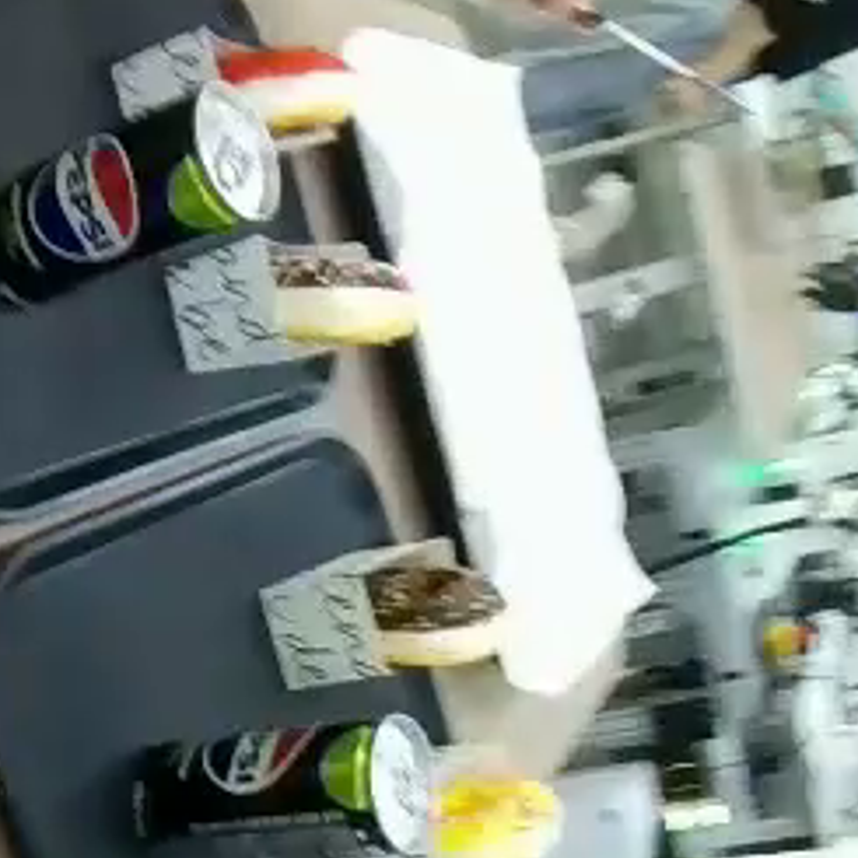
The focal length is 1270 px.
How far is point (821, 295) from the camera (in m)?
2.68
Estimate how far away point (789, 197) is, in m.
3.03
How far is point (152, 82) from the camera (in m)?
0.53
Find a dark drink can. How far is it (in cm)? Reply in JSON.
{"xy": [341, 789], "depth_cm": 43.1}
